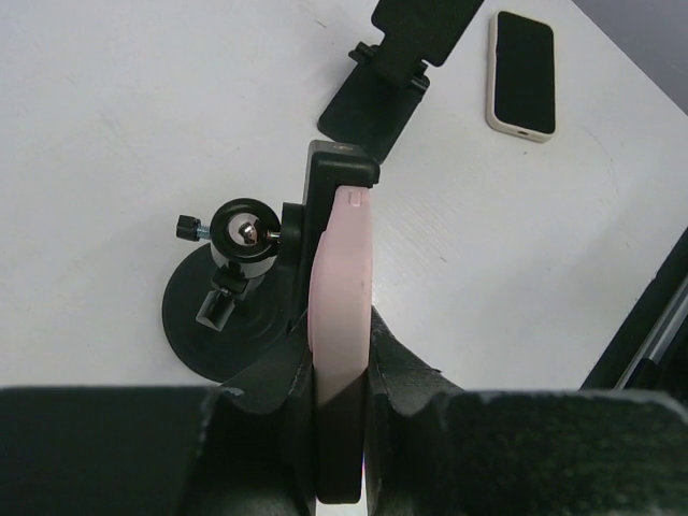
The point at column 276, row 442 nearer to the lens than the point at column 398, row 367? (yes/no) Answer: yes
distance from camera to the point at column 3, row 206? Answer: 305 millimetres
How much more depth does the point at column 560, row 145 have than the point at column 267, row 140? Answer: 73 millimetres
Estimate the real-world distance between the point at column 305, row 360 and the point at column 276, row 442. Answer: 44 millimetres
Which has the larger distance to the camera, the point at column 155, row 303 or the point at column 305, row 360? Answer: the point at column 155, row 303
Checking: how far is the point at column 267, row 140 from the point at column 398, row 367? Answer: 315 millimetres
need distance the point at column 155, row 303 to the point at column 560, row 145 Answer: 416 millimetres
